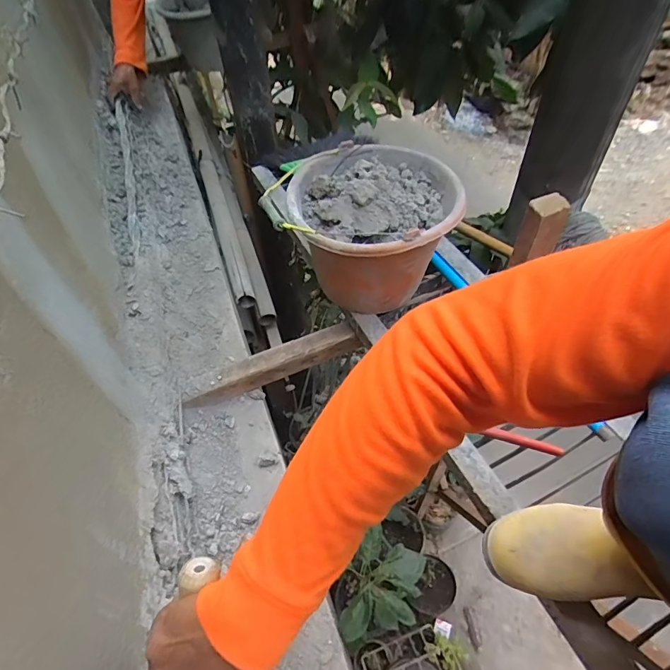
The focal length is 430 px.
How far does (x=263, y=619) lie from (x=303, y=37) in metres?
1.94

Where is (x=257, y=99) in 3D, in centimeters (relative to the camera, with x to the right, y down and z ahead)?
(-20.2, -61.6, 111.8)

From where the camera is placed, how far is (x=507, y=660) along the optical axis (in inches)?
80.18

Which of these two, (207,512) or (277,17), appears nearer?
(207,512)

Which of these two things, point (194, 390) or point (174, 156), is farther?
point (174, 156)

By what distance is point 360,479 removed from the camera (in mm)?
289

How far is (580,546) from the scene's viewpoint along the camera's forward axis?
475 mm

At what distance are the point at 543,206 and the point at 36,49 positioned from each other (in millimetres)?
917

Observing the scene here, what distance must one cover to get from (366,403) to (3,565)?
250 mm

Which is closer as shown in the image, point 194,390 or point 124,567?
point 124,567

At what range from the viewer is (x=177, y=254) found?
40.09 inches

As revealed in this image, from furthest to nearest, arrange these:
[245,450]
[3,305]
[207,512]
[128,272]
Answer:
1. [128,272]
2. [245,450]
3. [207,512]
4. [3,305]

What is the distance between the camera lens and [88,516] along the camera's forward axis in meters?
0.40

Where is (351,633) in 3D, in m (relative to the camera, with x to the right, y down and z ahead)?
(0.047, 0.850, 1.218)

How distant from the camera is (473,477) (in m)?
0.58

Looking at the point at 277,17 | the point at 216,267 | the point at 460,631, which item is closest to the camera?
the point at 216,267

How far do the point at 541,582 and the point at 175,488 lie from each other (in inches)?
18.91

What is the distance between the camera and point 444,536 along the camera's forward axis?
241.3cm

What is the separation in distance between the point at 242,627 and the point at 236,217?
1.31 meters

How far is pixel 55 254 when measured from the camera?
51.7 centimetres

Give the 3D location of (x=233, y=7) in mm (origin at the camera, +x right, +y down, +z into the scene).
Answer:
(-226, -729, 952)

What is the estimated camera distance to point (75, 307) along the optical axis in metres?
0.52

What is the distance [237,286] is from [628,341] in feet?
3.32
